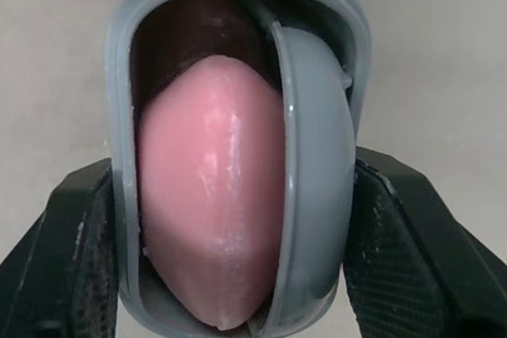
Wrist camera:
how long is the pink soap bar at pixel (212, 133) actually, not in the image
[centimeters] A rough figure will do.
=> 4 centimeters
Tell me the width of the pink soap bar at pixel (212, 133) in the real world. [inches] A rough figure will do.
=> 1 inch
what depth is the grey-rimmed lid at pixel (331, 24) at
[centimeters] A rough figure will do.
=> 9 centimeters
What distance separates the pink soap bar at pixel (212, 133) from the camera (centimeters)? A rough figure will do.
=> 7 centimeters
